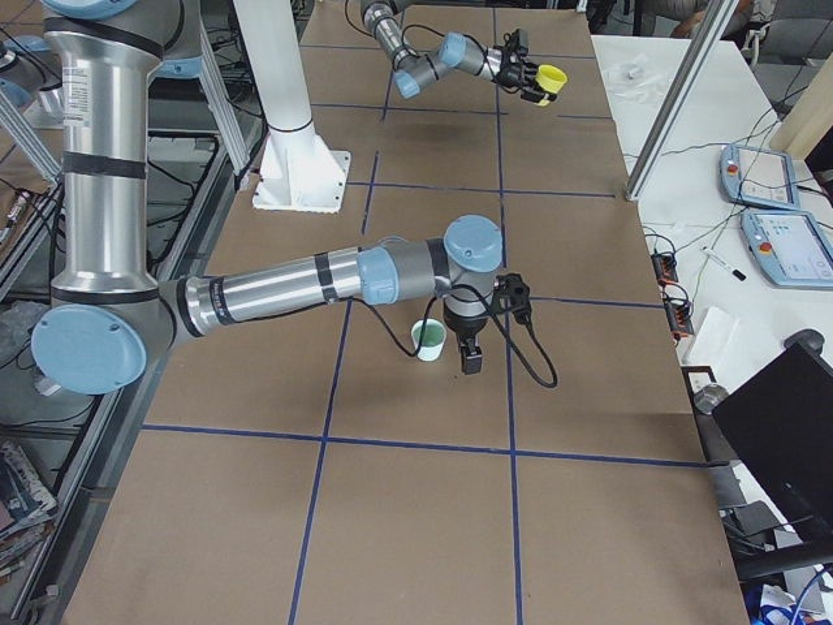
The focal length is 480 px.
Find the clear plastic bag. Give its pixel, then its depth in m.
(635, 80), 1.953 m
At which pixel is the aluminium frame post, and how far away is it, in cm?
(715, 25), 101.2 cm
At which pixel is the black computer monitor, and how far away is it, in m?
(778, 426), 0.829 m
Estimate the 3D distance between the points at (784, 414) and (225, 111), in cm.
141.0
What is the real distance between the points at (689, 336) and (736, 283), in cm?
27.7
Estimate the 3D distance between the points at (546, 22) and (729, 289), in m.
1.414
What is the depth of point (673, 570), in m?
0.883
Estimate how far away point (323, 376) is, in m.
1.110
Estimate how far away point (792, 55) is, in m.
2.641
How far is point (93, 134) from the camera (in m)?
0.539
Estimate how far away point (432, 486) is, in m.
0.969
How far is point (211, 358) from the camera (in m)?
1.132
